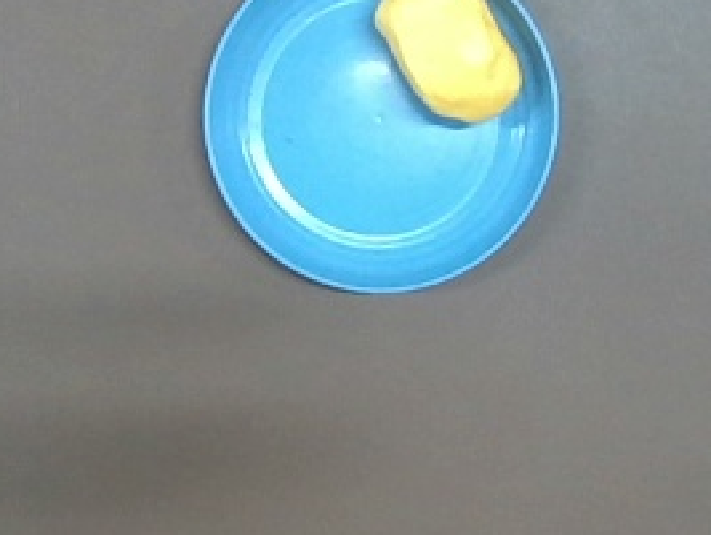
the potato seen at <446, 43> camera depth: 55 cm
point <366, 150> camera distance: 59 cm
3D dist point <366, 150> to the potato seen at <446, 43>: 8 cm
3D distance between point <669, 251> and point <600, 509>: 16 cm
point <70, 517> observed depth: 62 cm
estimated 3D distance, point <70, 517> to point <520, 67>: 38 cm
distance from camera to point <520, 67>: 58 cm
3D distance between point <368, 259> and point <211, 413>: 13 cm
